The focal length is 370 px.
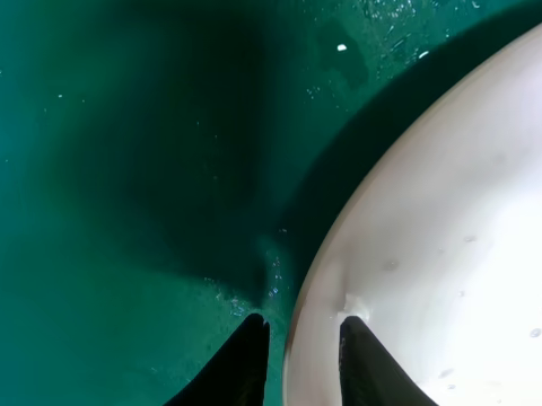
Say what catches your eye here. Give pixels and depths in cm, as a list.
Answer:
- tray (483, 248): 9.6 cm

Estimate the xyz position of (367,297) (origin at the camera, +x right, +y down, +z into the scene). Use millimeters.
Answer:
(27, 27, 101)

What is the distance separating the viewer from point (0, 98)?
0.281 feet

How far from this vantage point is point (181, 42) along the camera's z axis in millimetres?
81

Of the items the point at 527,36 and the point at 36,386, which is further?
the point at 36,386

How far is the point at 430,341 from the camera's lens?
0.107 m

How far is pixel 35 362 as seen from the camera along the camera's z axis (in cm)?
11.2

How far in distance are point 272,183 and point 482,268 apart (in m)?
0.064

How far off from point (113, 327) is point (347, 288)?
6.7 centimetres

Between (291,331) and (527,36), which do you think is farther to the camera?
(291,331)

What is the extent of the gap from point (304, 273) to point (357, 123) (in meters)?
0.043

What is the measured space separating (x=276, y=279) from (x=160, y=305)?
0.033 meters

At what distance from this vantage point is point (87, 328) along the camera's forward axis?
10.8 centimetres

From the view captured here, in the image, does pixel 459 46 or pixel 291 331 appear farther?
pixel 291 331

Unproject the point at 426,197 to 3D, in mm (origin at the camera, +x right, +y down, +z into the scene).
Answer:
(40, -1, 91)

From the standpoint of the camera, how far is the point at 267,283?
0.103 metres

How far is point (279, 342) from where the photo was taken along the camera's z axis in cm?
11.0

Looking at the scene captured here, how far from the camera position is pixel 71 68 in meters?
0.083
